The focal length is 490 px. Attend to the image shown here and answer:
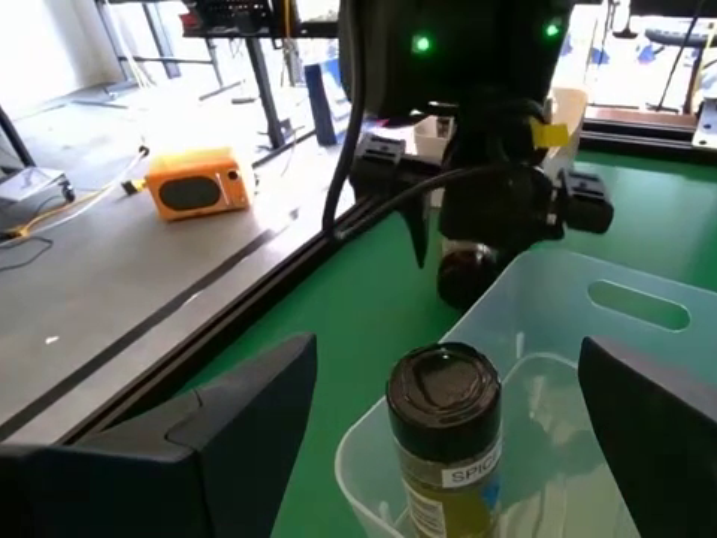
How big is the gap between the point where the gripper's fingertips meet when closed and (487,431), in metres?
0.084

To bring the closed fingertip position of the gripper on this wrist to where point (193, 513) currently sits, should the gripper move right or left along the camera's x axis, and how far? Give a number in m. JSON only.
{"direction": "left", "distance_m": 0.041}

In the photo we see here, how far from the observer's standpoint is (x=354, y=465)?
0.676 feet

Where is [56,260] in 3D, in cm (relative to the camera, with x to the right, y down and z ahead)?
(-137.3, -3.7, 233.4)

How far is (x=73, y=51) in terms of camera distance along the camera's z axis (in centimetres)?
449.6

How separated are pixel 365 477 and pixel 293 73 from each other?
3400 mm

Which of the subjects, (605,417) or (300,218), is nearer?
(605,417)

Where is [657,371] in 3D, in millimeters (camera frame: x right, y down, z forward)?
(52, 18, 79)

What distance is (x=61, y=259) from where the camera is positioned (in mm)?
2341

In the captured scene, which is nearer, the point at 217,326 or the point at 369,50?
the point at 369,50

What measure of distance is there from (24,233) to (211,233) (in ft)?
3.373

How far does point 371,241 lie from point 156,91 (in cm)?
467.6

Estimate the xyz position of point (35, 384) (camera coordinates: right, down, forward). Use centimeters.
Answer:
(-103.9, 37.5, 165.2)

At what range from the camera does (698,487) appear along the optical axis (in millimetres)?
64

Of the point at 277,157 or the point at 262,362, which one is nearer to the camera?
the point at 262,362

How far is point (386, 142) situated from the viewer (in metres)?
0.339

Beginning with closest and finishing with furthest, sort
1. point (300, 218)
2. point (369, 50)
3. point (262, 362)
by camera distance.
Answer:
point (262, 362) < point (369, 50) < point (300, 218)

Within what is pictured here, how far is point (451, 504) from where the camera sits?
0.196 m

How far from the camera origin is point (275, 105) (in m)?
3.081

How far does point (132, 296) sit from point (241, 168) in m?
0.826

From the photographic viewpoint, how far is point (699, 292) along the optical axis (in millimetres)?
239

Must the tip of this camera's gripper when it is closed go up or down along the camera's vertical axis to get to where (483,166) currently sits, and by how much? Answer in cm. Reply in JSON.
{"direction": "up", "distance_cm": 7.8}

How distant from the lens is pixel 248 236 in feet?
7.434

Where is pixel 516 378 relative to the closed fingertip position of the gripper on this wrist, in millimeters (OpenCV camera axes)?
(83, 52, 202)

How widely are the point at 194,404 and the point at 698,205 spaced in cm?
52.7

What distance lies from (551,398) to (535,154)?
151 millimetres

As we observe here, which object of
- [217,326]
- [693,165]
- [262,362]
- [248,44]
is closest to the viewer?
[262,362]
